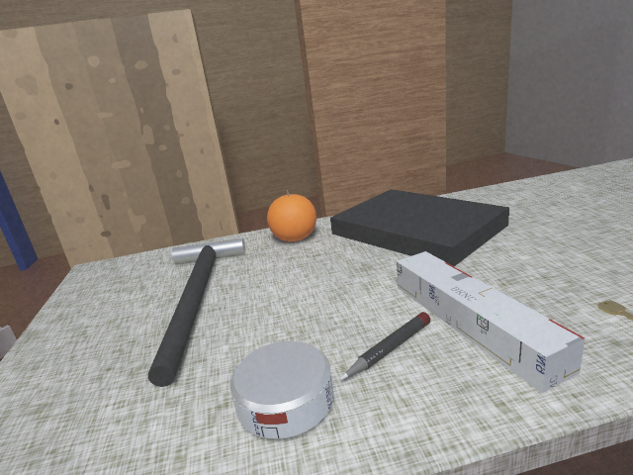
* **the marker near column 389, row 344 depth (from camera):** 40 centimetres.
* **further back: the key near column 614, row 309 or the box near column 421, row 224:** The box.
* **further back: pixel column 388, row 346 or pixel column 302, row 253:** Pixel column 302, row 253.
* **measured depth of pixel column 583, row 237:** 57 centimetres.
* **pixel column 537, row 440 camera range:** 30 centimetres.
